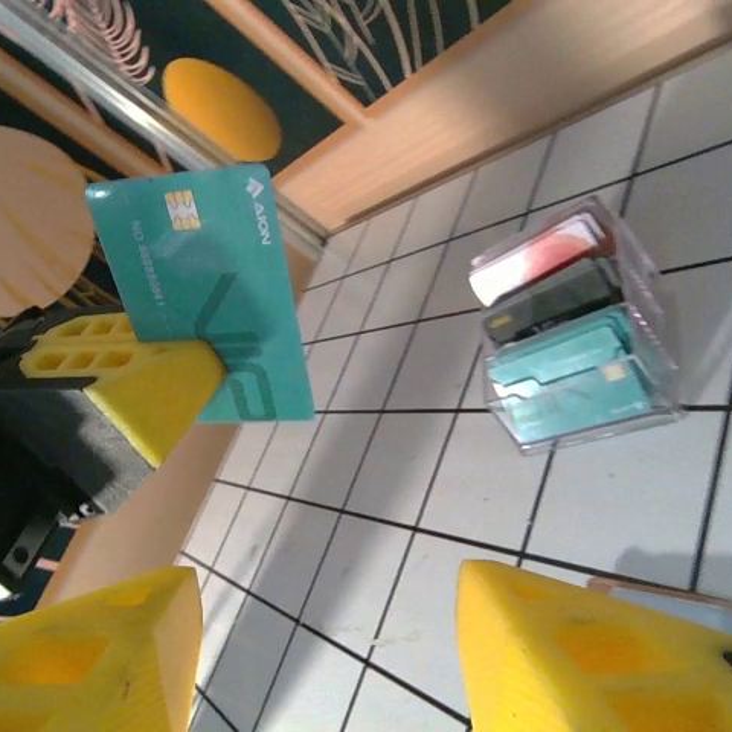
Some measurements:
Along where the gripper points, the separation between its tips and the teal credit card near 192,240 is 0.101 meters.
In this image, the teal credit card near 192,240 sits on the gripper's left.
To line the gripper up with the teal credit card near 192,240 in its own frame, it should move 0.036 meters left and 0.030 meters up.
